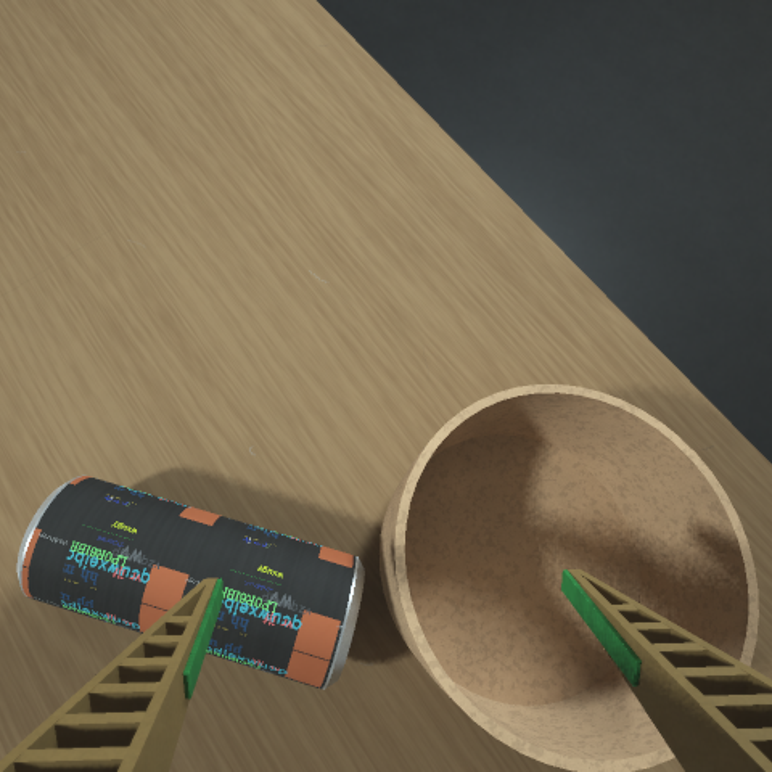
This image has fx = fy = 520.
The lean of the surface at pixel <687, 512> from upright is 2°.
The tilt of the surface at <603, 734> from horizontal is 88°.
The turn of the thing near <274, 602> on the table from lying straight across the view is 14°.
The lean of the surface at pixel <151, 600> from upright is 64°.
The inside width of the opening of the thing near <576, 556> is 130 mm.
